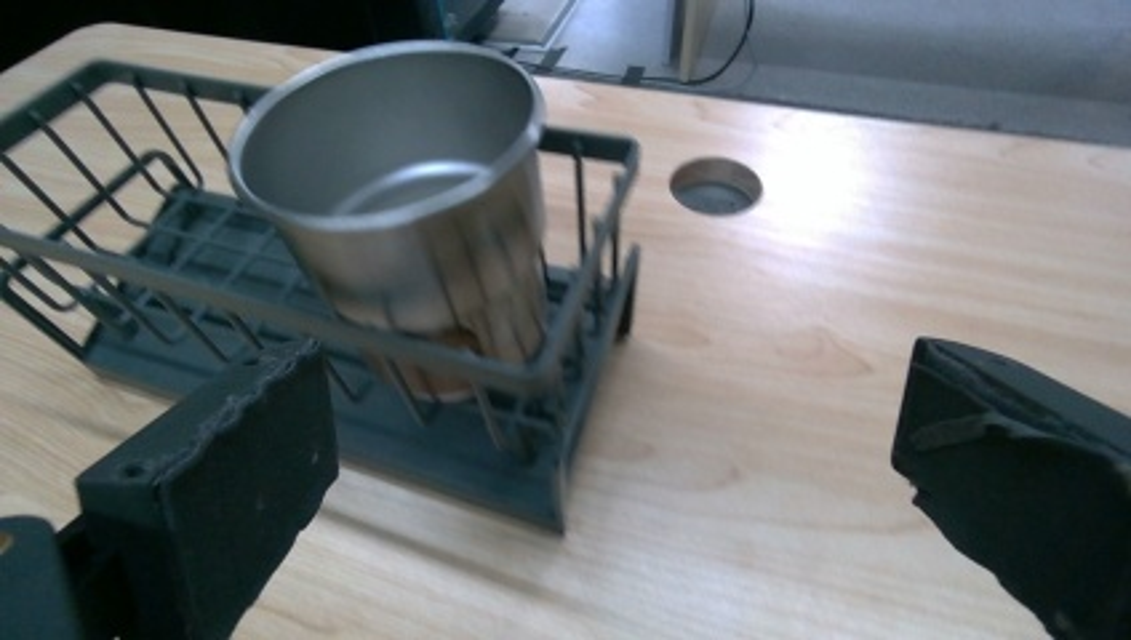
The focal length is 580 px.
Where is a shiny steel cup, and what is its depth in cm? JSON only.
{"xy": [382, 156], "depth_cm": 18.5}
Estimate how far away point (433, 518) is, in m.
0.216
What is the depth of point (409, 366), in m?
0.170
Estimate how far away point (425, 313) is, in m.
0.147
